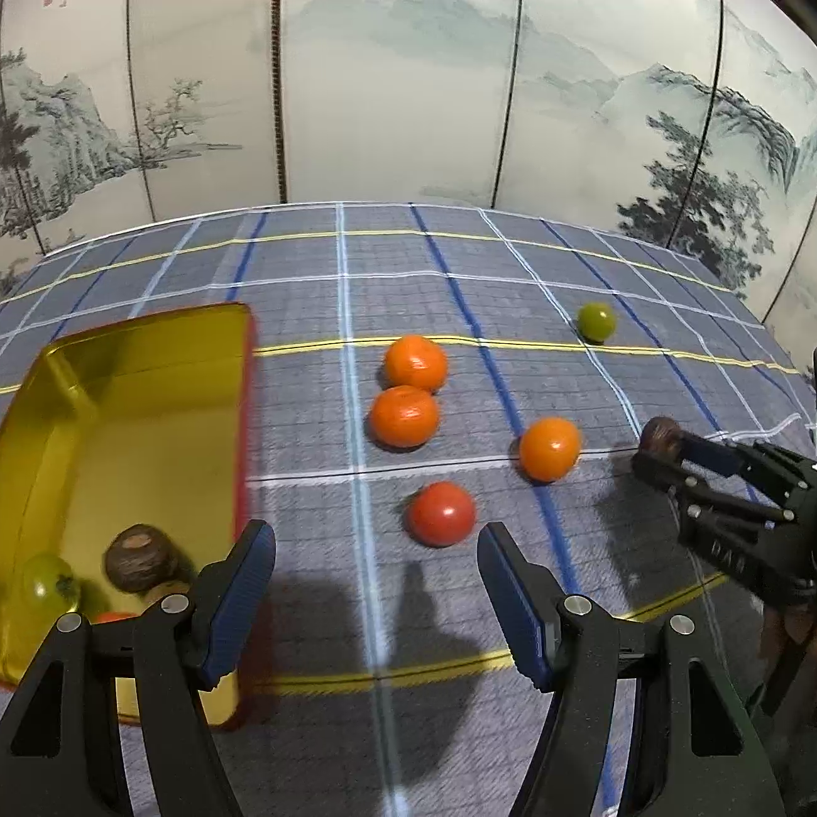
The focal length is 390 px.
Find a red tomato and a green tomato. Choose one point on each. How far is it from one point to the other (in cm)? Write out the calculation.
Red tomato: pixel (440, 515), depth: about 17.1 cm
Green tomato: pixel (597, 322), depth: about 28.5 cm
Difference in the image plane: about 20.9 cm
Depth difference = 28.5 - 17.1 = 11.4 cm
Distance = sqrt(difference in the image plane^2 + depth difference^2) = sqrt(20.9^2 + 11.4^2) = 23.8 cm
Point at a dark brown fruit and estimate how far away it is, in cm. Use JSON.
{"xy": [140, 557], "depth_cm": 14.6}
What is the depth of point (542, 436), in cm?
19.7
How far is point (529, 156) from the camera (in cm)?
67.9
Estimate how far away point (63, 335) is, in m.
0.298
